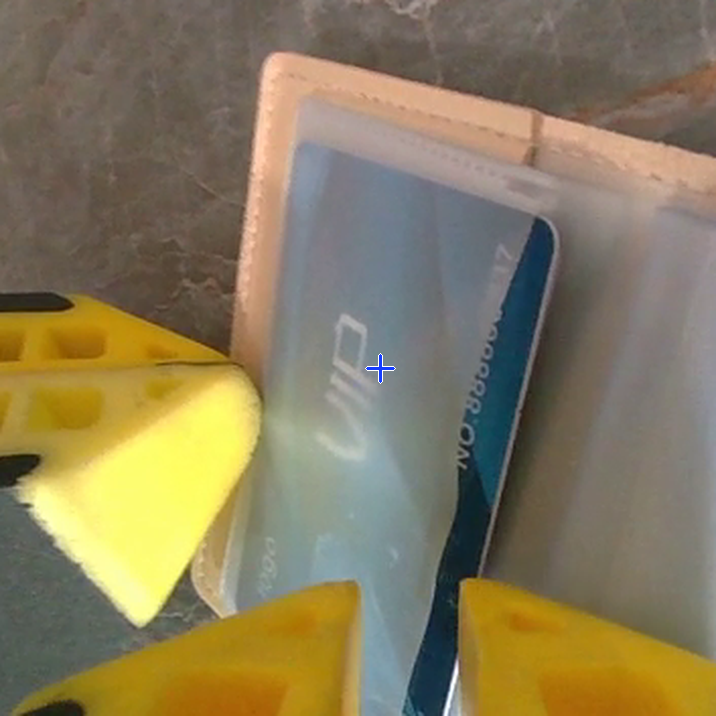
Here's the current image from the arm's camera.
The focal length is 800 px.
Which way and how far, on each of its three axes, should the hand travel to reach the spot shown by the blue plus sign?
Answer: 0.005 metres left, then 0.017 metres up, then 0.030 metres forward
